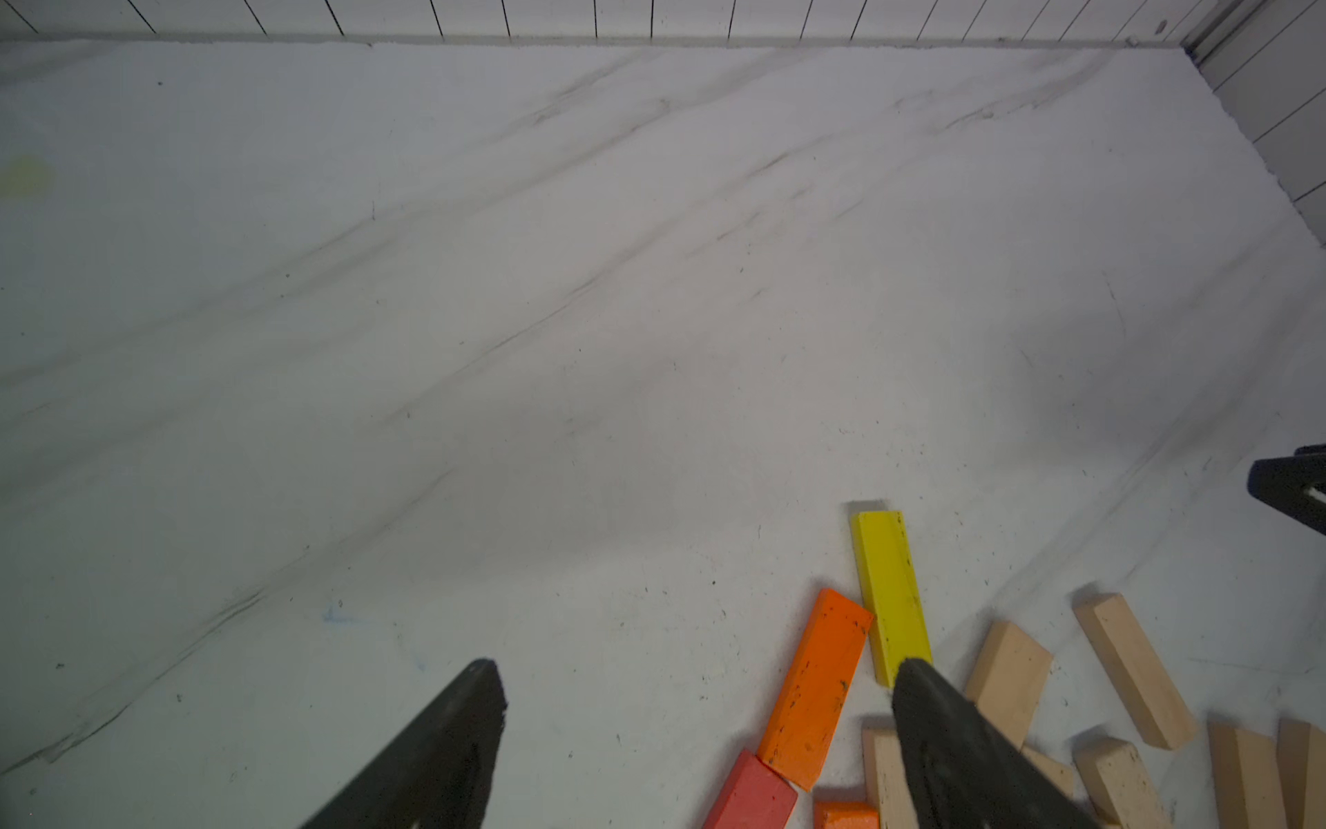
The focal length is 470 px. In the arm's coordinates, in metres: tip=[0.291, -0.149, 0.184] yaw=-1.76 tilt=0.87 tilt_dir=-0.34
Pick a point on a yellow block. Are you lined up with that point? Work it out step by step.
Yellow block: pixel (889, 596)
Going straight down, the gripper lands at: (633, 642)
Offset right in the image ≈ 0.143 m
Offset up in the image ≈ 0.021 m
Image right, in the arm's axes = (cos(yaw), sin(yaw)) = (cos(-1.76), sin(-1.76)) = (-0.188, -0.982)
Image up, in the arm's axes = (-sin(yaw), cos(yaw)) = (0.982, -0.188)
Move = offset right * image right + offset up * image up = 0.143 * (-0.188, -0.982) + 0.021 * (0.982, -0.188) = (-0.006, -0.144) m
Goal = tip + move = (0.291, -0.149) + (-0.006, -0.144) = (0.285, -0.293) m
Distance to move = sqrt((-0.006)^2 + (-0.144)^2) = 0.144 m
Lined up (within 0.02 m)? 0.144 >= 0.02, so no
